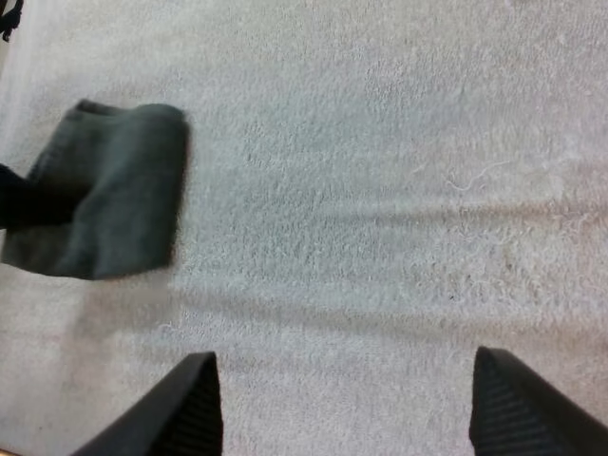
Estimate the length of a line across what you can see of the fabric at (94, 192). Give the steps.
Real size ≈ 17.0 cm
Edges: (84, 277), (106, 107)
Size in the image = √((106 - 84)² + (277 - 107)²) = 171 px
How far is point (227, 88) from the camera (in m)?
0.490
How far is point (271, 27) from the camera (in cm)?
47.0
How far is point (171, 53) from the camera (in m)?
0.537
